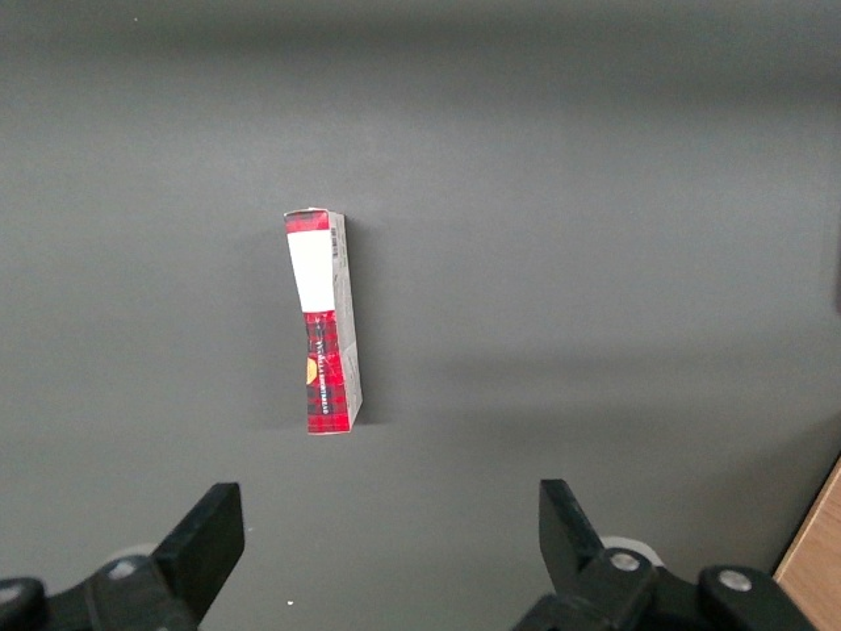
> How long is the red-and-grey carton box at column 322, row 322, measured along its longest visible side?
210 millimeters
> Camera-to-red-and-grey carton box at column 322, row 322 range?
470 millimeters
